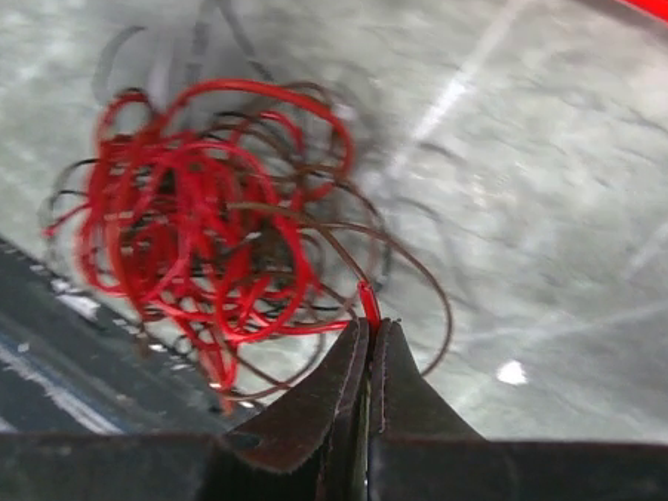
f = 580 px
Operator: Is it more than 30 centimetres from the camera to point 498,103?
Robot: No
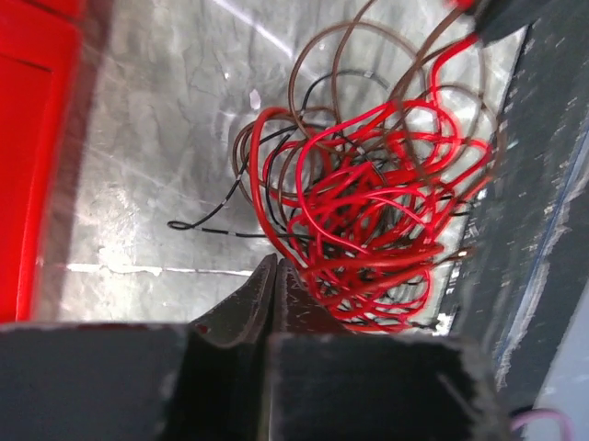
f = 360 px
Operator: Is it more than 7 centimetres from the camera to point 133,129?
Robot: Yes
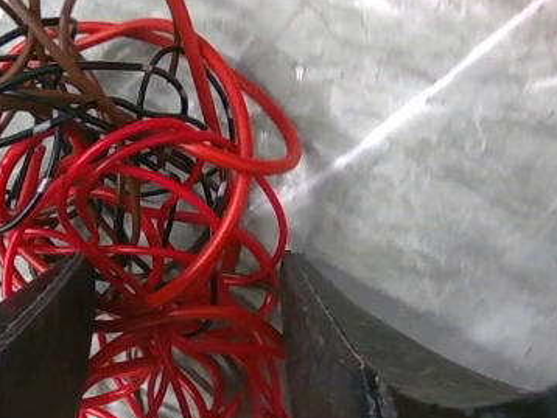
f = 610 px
Operator: Is it more than 6.6 centimetres from the camera to point 458,305?
Robot: Yes
